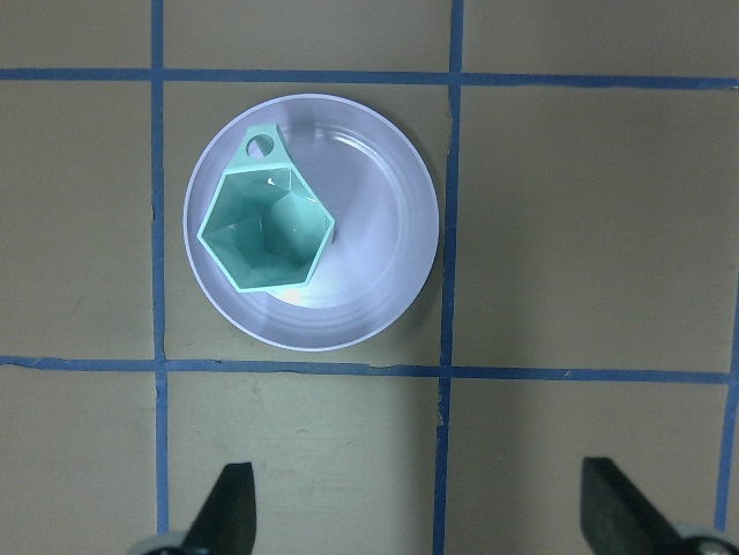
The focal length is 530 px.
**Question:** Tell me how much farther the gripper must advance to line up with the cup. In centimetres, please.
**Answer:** 29.0cm

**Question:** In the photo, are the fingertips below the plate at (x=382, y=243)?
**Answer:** Yes

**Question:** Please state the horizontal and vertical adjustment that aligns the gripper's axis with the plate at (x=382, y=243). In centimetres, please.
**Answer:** Left 0.4cm, up 5.7cm

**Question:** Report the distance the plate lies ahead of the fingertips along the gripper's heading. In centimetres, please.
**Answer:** 28.9cm

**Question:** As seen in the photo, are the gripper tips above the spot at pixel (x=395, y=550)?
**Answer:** Yes

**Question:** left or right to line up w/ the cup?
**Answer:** Left

